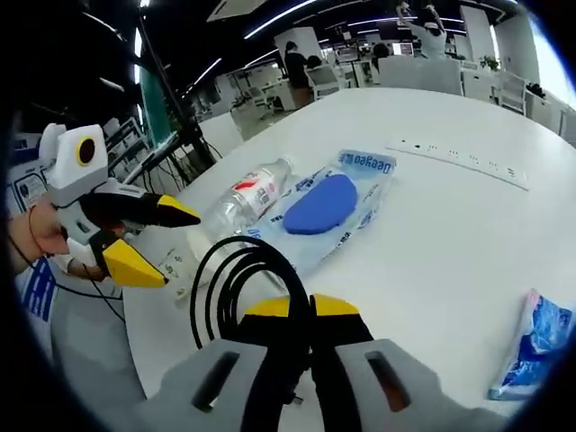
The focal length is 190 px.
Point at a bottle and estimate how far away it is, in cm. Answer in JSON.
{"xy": [255, 193], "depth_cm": 24.8}
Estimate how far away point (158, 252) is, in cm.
30.8
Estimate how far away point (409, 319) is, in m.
0.12
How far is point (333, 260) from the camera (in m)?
0.19
